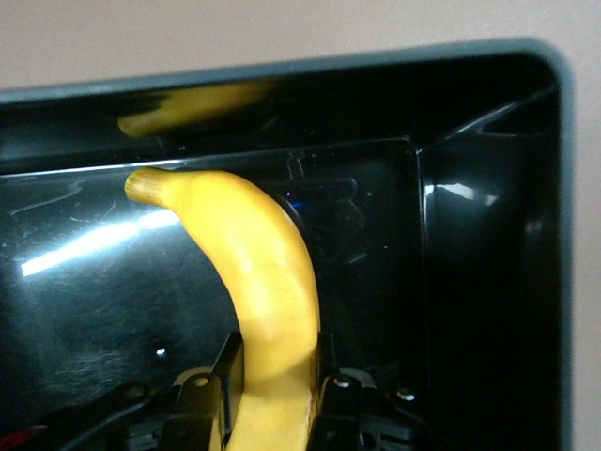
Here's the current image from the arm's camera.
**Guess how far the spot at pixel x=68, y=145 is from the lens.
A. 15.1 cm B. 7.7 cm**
A

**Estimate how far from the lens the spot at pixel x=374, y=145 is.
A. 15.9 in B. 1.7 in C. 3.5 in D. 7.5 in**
D

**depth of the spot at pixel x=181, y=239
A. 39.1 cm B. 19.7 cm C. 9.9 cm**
B

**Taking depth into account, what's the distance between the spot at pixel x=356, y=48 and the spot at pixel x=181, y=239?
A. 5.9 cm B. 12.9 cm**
B

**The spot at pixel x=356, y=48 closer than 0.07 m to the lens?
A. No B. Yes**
A

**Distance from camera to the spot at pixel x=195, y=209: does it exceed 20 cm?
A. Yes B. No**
B

